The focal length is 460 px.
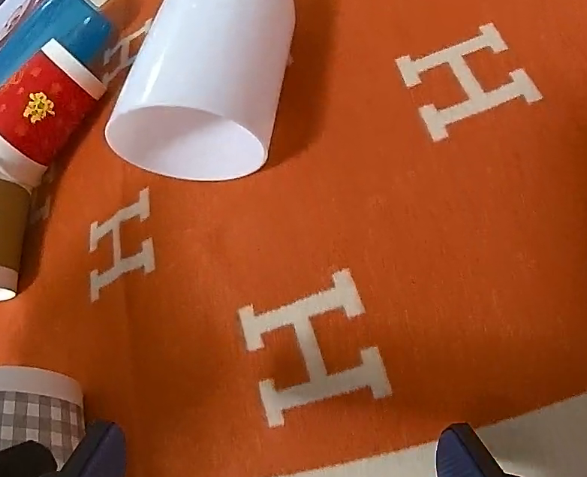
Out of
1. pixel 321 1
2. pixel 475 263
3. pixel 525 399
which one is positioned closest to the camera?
pixel 525 399

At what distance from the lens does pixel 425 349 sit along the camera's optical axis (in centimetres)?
13.7

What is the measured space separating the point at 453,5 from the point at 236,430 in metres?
0.20

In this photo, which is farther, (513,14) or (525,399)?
(513,14)

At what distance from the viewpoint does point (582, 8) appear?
15.0 centimetres

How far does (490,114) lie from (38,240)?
25.7cm

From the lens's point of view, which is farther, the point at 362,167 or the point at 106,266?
the point at 106,266

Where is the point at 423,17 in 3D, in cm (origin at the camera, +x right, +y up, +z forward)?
(5.7, 10.0, 18.3)

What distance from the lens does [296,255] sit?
0.17 m

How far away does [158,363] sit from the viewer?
0.598ft

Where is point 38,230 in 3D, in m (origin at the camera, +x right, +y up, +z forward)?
(-0.162, 0.010, 0.262)

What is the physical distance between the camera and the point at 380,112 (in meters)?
0.17

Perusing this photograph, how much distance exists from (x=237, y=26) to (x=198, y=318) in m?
0.12

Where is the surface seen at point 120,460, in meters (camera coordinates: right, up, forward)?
(-0.045, -0.057, 0.104)

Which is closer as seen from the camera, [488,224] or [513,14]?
[488,224]

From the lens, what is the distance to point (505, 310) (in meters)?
0.13

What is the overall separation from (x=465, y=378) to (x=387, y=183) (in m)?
0.07

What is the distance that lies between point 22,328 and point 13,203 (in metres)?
0.08

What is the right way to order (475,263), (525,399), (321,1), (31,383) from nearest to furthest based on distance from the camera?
(525,399)
(475,263)
(31,383)
(321,1)

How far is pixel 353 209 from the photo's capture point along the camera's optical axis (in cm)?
16.6

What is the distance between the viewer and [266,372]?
0.16 meters

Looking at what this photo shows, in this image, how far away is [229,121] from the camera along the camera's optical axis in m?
0.15

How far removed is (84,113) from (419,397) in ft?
0.82
